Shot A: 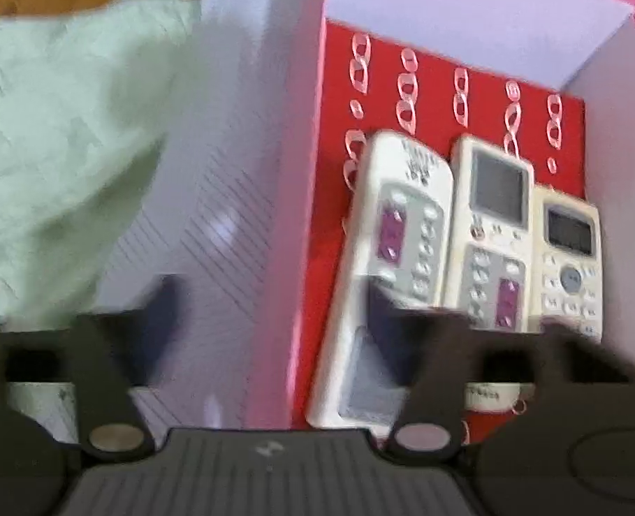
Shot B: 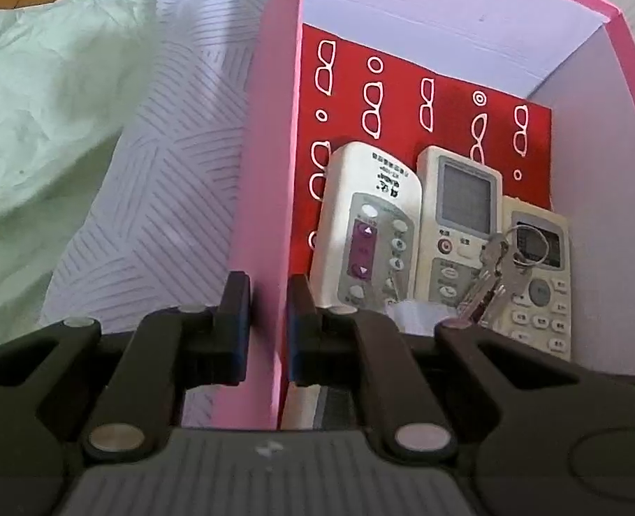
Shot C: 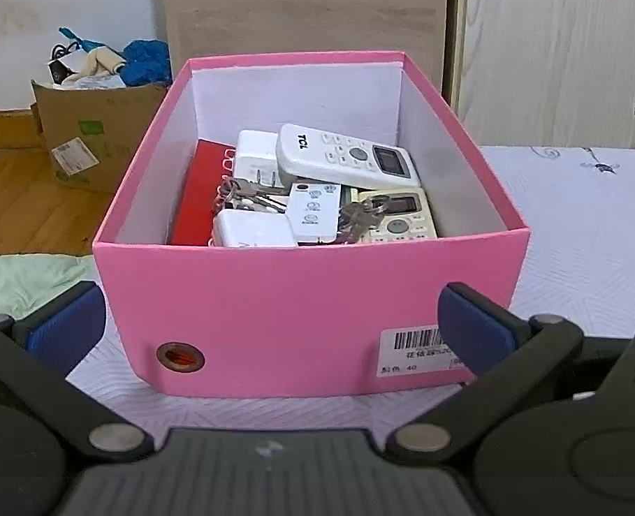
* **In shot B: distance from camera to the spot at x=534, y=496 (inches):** 2.1
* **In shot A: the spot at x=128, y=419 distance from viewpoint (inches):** 2.5
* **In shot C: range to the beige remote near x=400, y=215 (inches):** 15.4
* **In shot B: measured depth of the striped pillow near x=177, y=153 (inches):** 10.1
